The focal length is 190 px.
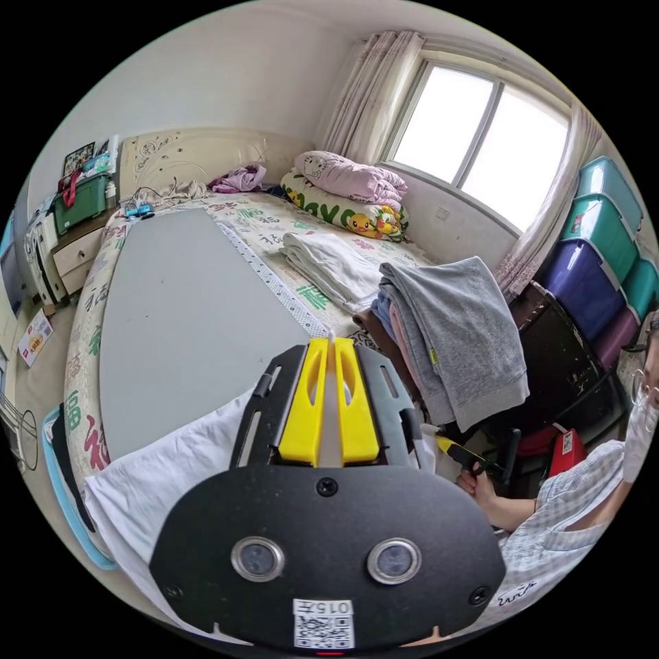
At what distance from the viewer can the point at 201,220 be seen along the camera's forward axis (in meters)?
0.79

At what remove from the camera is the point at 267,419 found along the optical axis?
0.07 metres

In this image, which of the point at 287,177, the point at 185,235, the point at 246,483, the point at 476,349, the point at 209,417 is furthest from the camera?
the point at 287,177

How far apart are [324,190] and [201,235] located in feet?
3.46

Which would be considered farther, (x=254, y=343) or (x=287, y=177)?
(x=287, y=177)

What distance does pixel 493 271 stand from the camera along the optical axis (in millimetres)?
1185

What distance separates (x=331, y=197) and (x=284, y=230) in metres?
0.60

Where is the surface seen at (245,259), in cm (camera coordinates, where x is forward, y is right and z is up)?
(61.7, -30.6, 27.4)

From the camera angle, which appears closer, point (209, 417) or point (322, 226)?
point (209, 417)

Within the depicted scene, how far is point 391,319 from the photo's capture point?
1.604ft

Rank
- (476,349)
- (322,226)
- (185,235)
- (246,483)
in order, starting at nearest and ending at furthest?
(246,483), (476,349), (185,235), (322,226)

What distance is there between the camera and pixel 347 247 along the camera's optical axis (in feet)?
2.53

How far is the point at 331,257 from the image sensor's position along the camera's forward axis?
2.171 feet

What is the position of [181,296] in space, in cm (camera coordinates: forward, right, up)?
(42.2, -40.5, 10.9)

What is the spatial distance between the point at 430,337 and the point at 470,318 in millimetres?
121

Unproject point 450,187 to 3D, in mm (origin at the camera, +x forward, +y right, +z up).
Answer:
(1201, 1063, 1327)

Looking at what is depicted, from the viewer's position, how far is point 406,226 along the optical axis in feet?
5.02

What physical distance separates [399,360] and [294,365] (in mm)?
432

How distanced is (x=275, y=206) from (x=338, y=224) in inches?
20.46

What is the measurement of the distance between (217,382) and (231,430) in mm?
97

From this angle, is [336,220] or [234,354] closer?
[234,354]

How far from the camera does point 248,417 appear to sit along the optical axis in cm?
7.2

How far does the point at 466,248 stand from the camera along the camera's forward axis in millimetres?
1286
